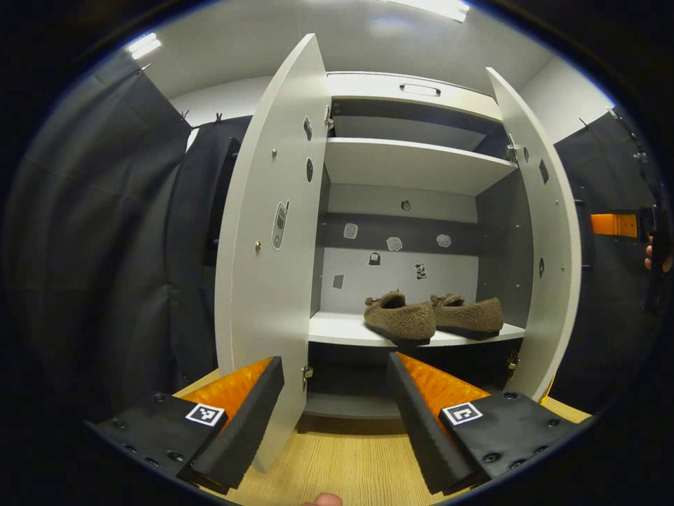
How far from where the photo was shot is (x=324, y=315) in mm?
597

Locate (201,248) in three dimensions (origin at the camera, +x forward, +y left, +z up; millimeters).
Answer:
(876, 606, 26)

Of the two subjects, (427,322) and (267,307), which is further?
(427,322)

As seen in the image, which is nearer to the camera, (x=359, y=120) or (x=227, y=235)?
(x=227, y=235)

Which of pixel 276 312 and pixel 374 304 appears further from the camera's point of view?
pixel 374 304

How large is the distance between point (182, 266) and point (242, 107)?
3.252ft

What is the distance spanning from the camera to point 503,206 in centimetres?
51.1

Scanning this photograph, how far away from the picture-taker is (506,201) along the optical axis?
490 mm

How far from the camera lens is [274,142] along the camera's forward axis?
0.192 meters

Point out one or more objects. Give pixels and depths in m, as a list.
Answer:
- cabinet shelf (342,329): 0.460 m

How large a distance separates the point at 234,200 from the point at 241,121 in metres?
1.119

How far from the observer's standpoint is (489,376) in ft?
1.462

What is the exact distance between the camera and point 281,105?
189mm

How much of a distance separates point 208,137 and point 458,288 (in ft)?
4.389

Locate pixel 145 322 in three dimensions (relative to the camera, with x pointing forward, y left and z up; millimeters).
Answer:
(629, 784, -322)

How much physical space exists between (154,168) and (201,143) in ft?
1.060

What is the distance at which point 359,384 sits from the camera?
0.552m

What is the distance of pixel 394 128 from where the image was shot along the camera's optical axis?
0.561 meters
